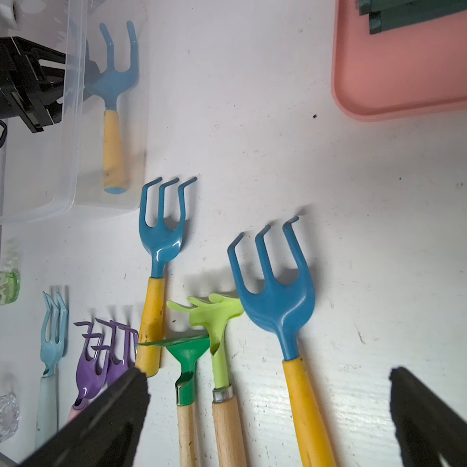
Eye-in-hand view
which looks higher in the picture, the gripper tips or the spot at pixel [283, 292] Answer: the spot at pixel [283, 292]
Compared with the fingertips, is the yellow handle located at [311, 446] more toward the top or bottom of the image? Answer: bottom
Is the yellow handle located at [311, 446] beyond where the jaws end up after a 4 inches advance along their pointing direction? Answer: nope
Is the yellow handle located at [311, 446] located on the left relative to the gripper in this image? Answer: nope
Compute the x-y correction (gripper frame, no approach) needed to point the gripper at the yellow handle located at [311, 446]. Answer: 1.4 inches right, 5.1 inches down
